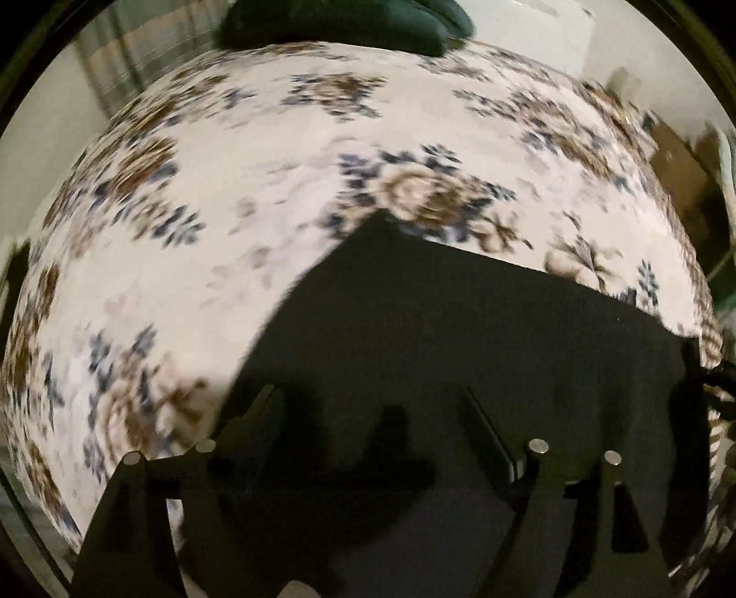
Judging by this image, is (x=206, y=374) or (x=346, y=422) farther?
(x=206, y=374)

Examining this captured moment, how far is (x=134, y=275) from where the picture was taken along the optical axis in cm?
21.7

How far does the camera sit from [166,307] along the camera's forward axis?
20.5cm

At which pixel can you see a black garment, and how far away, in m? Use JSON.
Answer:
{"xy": [460, 331], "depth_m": 0.177}

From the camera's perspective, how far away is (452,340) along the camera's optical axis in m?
0.174

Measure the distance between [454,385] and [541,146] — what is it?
1.300ft

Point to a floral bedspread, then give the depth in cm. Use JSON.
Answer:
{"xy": [275, 193], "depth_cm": 25.3}

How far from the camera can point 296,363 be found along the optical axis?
0.559ft

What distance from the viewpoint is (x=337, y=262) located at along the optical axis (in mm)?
217

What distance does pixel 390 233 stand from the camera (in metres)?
0.232

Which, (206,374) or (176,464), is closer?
(176,464)

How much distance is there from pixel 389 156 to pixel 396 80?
10.61 inches

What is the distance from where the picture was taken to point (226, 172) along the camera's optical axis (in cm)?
27.0

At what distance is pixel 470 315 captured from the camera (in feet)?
0.599

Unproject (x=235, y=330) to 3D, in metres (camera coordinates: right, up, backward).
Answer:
(-0.105, -0.014, -0.200)

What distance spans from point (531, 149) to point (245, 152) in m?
0.393

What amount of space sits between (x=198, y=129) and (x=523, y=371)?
20.68 inches

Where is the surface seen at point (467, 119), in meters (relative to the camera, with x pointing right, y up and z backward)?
(0.143, 0.286, -0.329)

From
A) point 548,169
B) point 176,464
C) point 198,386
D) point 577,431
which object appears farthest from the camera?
point 548,169
